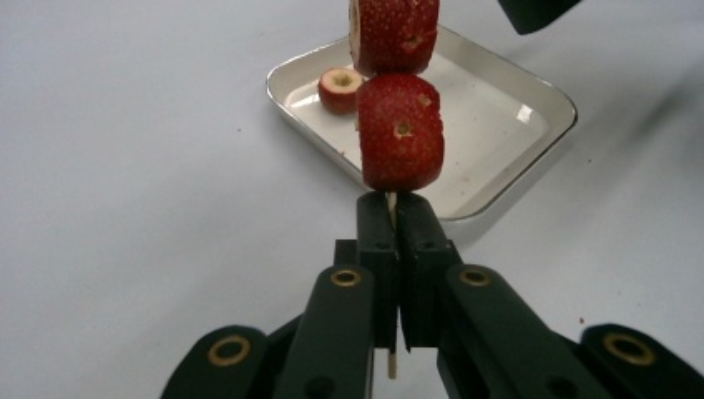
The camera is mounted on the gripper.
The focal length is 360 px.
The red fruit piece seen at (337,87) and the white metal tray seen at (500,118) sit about 11 cm from each other.
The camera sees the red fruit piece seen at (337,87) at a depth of 21 cm.
